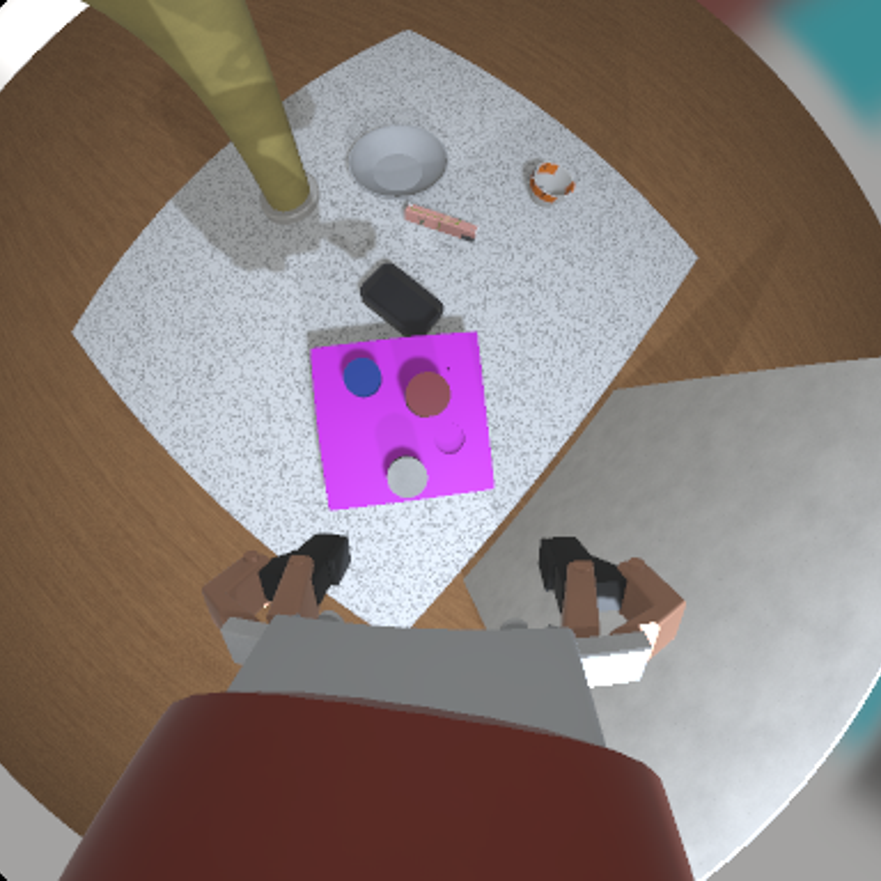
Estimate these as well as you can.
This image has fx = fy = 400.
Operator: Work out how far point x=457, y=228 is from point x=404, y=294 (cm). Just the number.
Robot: 12.1
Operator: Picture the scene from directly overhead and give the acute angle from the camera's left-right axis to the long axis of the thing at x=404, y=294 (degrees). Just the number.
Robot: 39
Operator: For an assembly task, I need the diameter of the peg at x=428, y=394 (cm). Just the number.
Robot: 4.8
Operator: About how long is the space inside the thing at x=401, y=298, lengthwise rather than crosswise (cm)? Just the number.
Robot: 9.7
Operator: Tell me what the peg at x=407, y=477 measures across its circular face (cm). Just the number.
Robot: 4.5
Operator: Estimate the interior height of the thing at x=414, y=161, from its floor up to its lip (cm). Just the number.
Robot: 3.4
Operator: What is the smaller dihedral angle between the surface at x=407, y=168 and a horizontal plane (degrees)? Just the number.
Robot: 2
